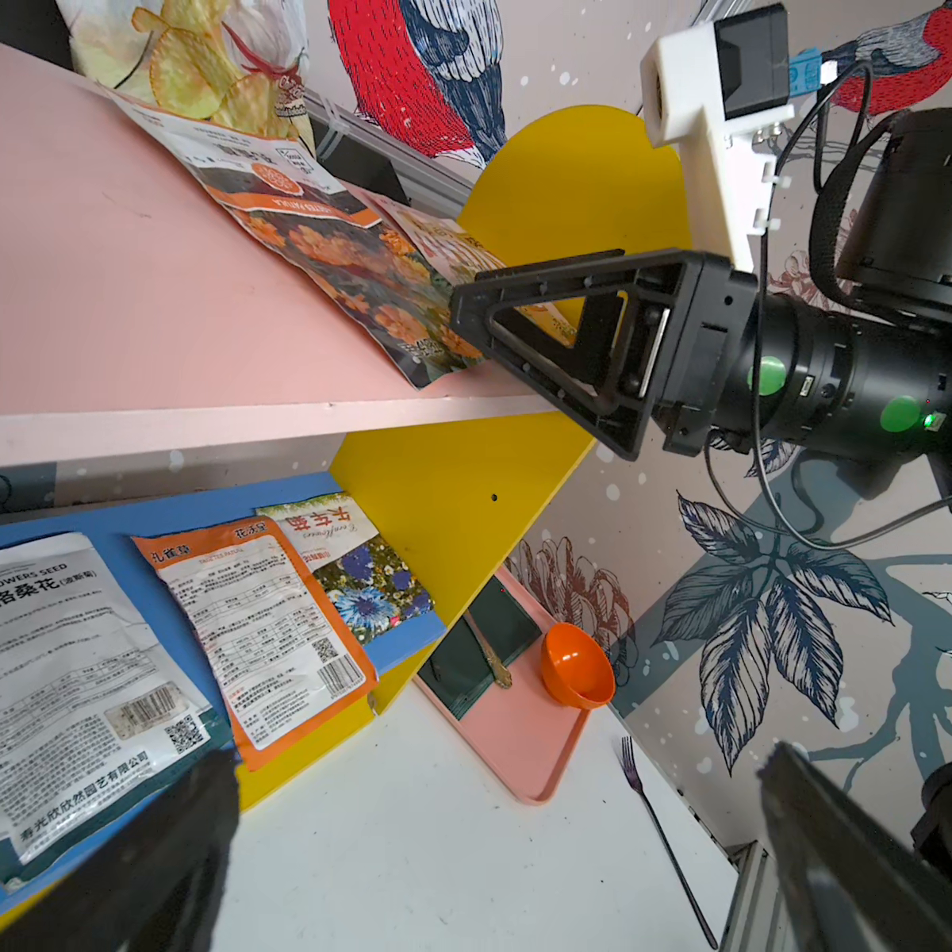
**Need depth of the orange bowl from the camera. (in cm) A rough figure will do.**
73

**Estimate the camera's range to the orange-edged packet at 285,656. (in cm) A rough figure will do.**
38

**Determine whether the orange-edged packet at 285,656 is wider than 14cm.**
nope

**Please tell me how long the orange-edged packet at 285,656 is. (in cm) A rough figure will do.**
17

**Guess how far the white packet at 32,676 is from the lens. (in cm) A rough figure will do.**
28

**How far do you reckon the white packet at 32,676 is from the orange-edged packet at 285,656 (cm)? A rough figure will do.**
14

